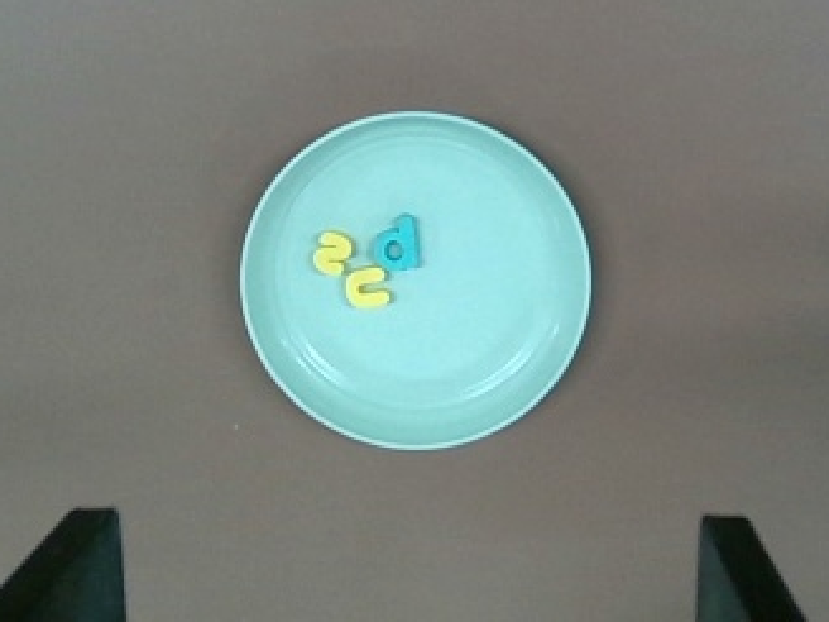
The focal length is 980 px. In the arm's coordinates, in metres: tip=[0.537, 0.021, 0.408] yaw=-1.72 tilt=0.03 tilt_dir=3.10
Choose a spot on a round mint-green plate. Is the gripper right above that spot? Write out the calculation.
Round mint-green plate: pixel (473, 335)
Where the gripper would land: (456, 183)
Gap right in the image ≈ 0.010 m
Gap up in the image ≈ -0.092 m
Image right, in the arm's axes = (cos(yaw), sin(yaw)) = (cos(-1.72), sin(-1.72)) = (-0.149, -0.989)
Image up, in the arm's axes = (-sin(yaw), cos(yaw)) = (0.989, -0.149)
Move = gap right · image right + gap up · image up = 0.010 · (-0.149, -0.989) + (-0.092) · (0.989, -0.149) = (-0.092, 0.004) m
New position = tip + move = (0.537, 0.021) + (-0.092, 0.004) = (0.445, 0.025) m
Distance to move = √((-0.092)² + 0.004²) = 0.092 m
Lined up (within 0.02 m)? 0.092 ≥ 0.02, so no
